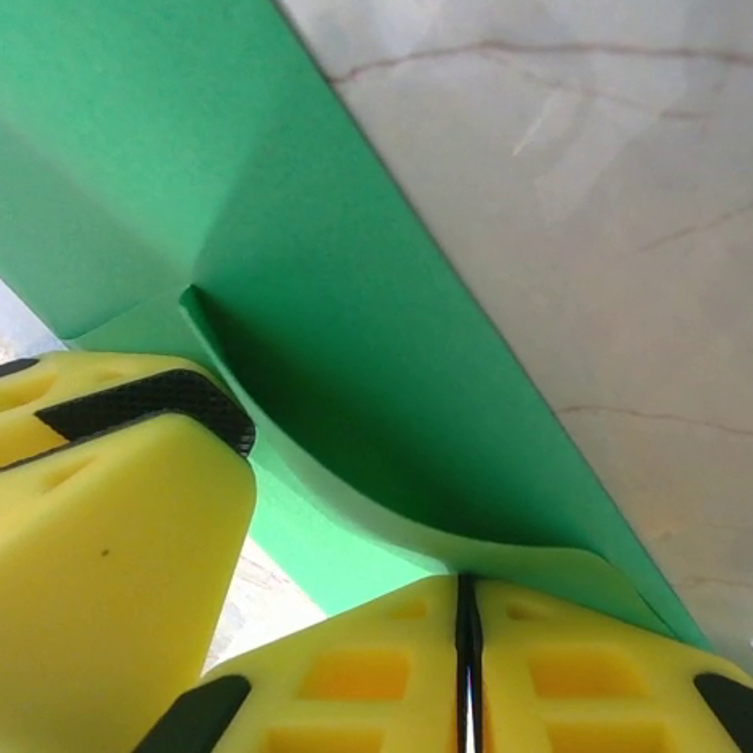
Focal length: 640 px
| tool-frame planar fingertip move to the green paper at (157, 147) | left: 3.2 cm, up: 6.4 cm |
